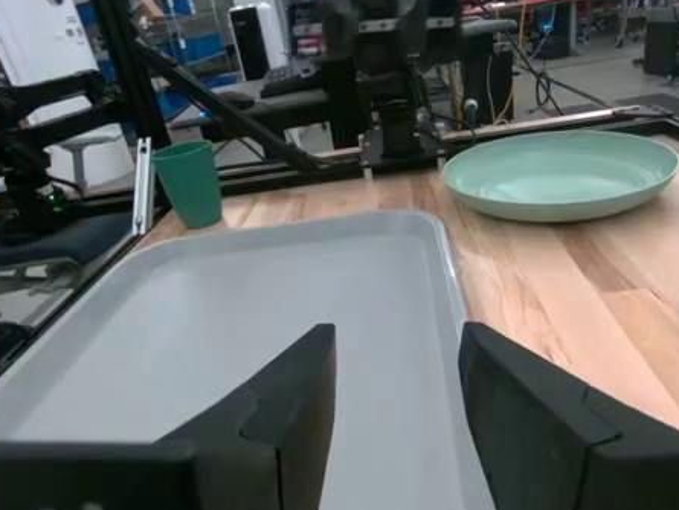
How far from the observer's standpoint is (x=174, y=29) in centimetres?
466.1

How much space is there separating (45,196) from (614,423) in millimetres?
981

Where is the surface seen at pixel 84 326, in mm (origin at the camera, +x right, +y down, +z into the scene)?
(-241, 67, 465)

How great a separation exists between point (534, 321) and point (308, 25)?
1.271 feet

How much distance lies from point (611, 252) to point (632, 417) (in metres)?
0.425

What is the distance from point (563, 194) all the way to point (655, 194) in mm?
92

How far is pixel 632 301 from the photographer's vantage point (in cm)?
36.5

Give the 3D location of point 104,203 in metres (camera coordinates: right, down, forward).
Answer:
(-0.406, -0.088, 0.852)

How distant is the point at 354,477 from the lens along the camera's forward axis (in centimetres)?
27.2

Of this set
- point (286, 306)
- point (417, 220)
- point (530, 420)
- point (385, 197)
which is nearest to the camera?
point (530, 420)

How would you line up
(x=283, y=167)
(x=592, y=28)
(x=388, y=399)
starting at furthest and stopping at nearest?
(x=592, y=28), (x=283, y=167), (x=388, y=399)

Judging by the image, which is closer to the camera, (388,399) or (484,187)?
(388,399)

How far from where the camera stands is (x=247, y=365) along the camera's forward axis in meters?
0.380

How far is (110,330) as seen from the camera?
47.3 cm

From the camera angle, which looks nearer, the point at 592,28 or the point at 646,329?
the point at 646,329

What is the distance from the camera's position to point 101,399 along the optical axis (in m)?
0.373

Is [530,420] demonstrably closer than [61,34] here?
Yes

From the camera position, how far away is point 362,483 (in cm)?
26.7

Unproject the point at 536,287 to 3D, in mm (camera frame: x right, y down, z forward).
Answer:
(166, 28, 405)

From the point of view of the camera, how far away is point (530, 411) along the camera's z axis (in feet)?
0.228

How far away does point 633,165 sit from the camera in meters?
0.562

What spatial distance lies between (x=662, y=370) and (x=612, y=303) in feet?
0.255

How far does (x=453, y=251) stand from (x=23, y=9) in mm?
4139
